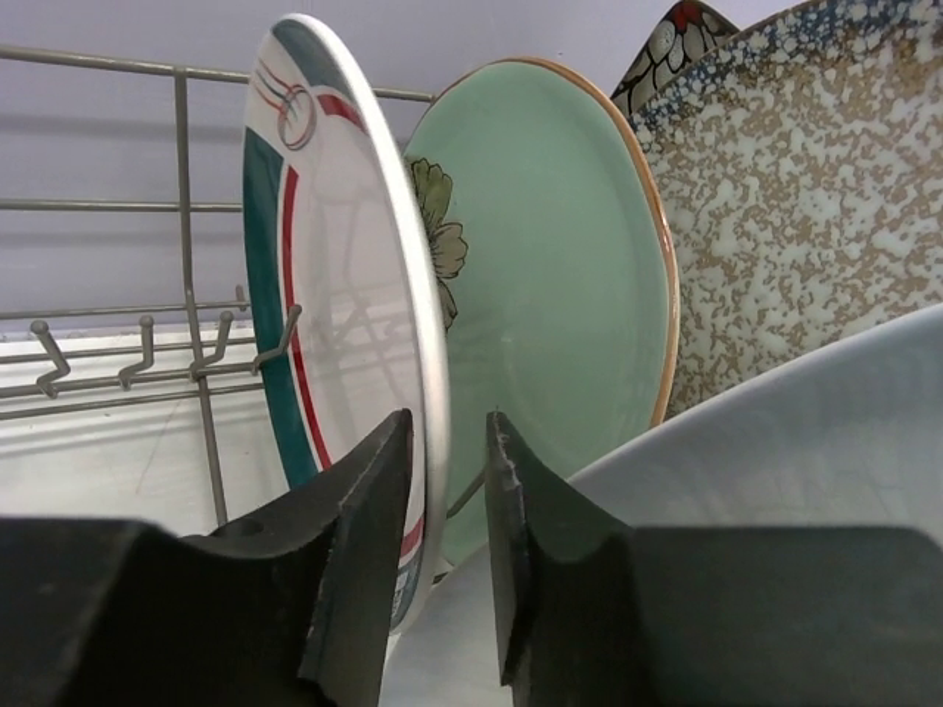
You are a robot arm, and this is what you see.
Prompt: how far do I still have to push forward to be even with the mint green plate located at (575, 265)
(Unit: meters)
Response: approx. 0.062 meters

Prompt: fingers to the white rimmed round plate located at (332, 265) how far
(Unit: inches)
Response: approx. 3.8 inches

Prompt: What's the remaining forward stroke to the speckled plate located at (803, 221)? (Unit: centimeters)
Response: approx. 7.2 centimeters

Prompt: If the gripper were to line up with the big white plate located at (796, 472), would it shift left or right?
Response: right

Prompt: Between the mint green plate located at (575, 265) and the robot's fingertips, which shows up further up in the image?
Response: the mint green plate located at (575, 265)

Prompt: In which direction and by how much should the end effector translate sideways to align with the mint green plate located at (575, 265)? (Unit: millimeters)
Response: right by 39 millimeters

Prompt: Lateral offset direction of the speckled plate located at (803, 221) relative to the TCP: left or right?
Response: right

